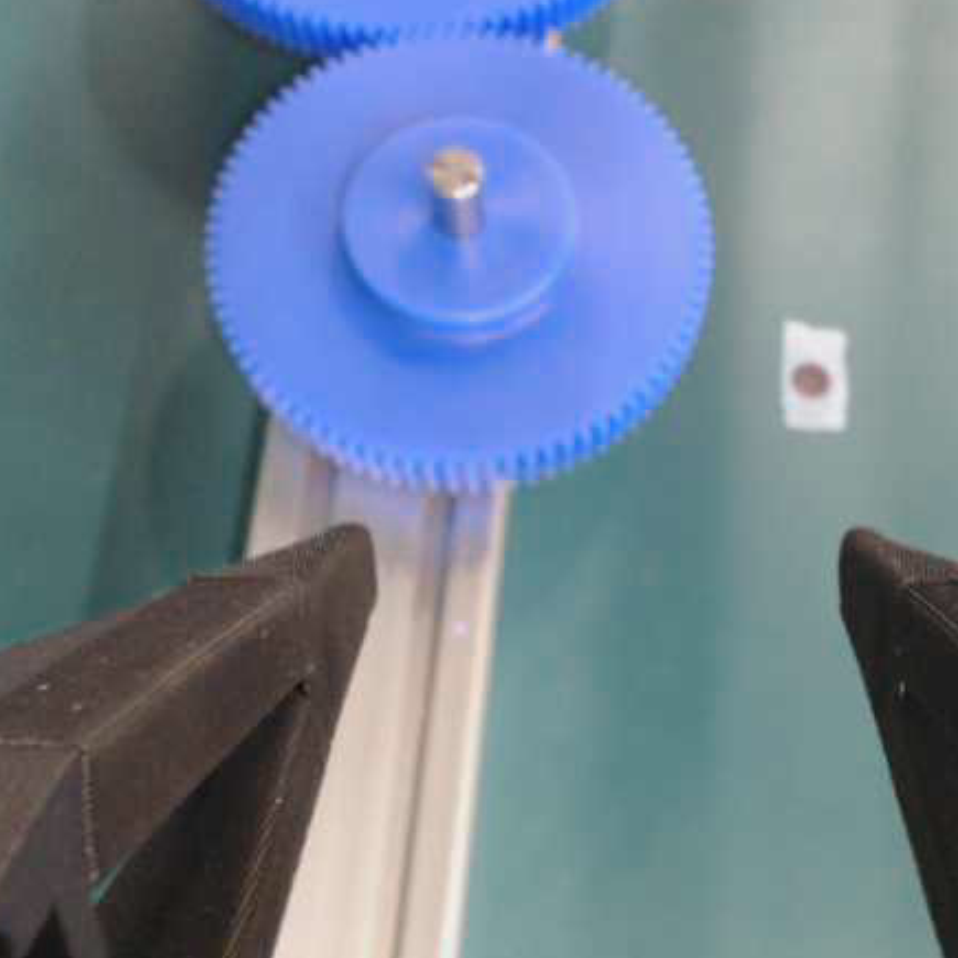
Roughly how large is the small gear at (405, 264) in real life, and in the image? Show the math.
Actual span: about 12.1 cm
Opposite edges: (208, 264), (712, 264)
Span in the image = 712 - 208 = 504 px
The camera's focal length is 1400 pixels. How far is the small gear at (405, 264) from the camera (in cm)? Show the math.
Depth = focal length * actual span / span in the image = 1400 * 12.1 / 504 = 33.6 cm
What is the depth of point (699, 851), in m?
0.340
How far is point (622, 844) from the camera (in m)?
0.338
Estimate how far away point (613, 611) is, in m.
0.361
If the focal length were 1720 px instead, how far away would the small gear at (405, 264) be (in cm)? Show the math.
Depth = focal length * actual span / span in the image = 1720 * 12.1 / 504 = 41.3 cm
